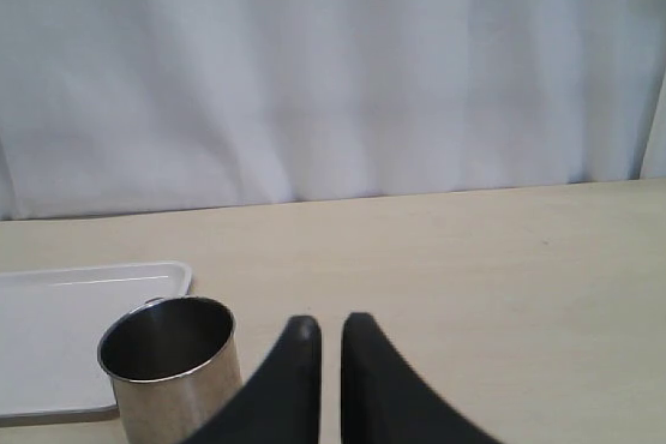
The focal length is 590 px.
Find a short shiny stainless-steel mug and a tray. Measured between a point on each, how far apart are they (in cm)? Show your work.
Short shiny stainless-steel mug: at (169, 354), depth ≈ 40.9 cm
Tray: at (12, 336), depth ≈ 51.7 cm
Offset across the image ≈ 16.1 cm
Depth offset = 51.7 - 40.9 = 10.8 cm
Straight-line distance = √(offset across the image² + depth offset²) = √(16.1² + 10.8²) = 19.4 cm
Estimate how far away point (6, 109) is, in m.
0.687
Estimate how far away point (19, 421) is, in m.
0.421
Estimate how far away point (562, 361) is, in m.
0.425
